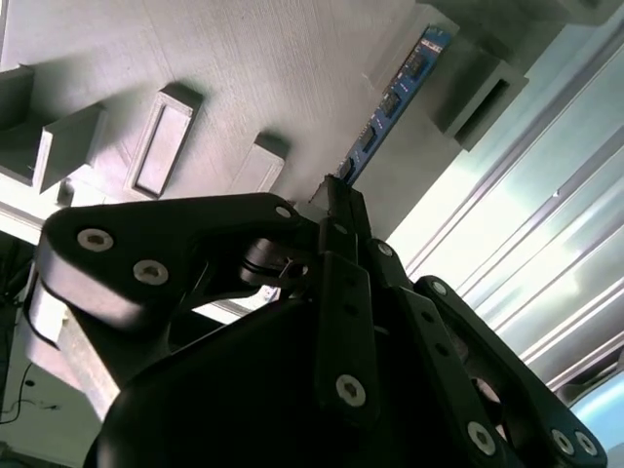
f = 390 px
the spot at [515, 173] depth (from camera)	0.202 meters.
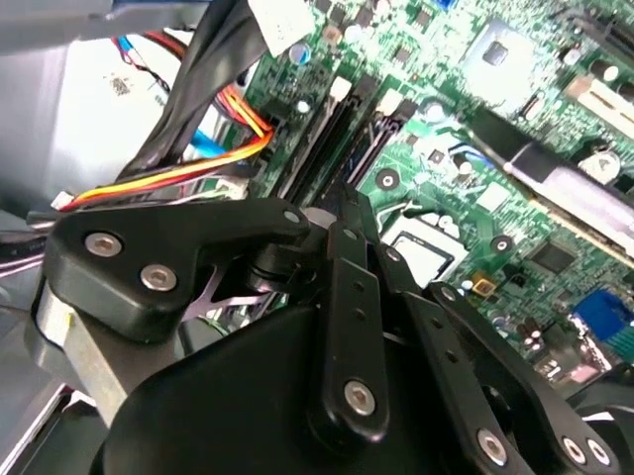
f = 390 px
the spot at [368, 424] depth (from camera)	0.061 meters.
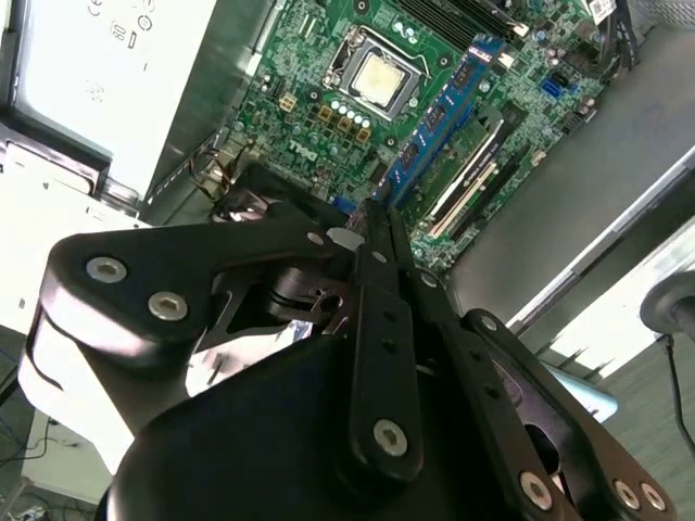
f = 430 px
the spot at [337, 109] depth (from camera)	0.357 meters.
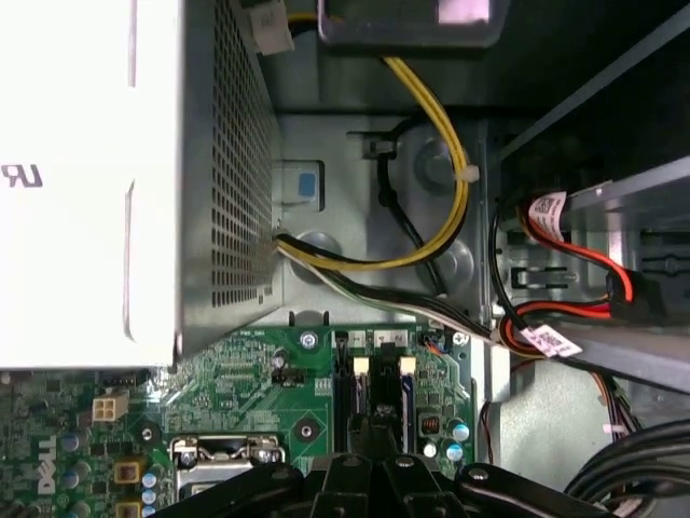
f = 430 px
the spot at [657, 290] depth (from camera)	0.137 meters.
